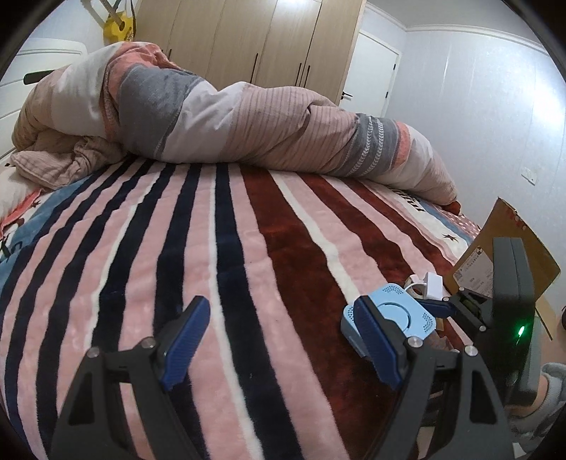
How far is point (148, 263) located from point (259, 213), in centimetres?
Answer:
About 19.8 cm
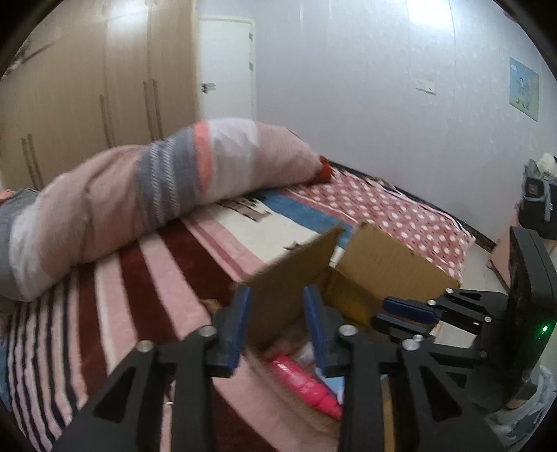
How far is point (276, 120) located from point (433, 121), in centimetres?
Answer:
About 188.8 cm
